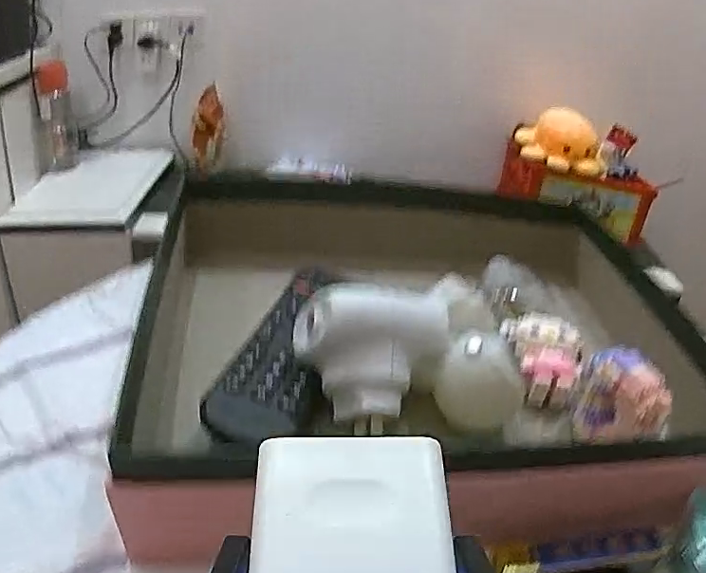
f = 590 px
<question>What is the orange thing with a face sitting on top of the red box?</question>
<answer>A plush toy octopus</answer>
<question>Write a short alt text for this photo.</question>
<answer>An open box with a dark rim holds assorted small items against a pale wall, with a white gripper part in front.</answer>
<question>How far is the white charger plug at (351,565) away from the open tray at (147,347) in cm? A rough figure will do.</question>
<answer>Around 16 cm</answer>
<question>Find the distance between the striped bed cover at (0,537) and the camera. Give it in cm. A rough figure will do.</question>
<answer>Around 19 cm</answer>
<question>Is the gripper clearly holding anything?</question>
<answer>No, nothing can be clearly seen in its grip</answer>
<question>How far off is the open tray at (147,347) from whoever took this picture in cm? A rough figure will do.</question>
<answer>Around 23 cm</answer>
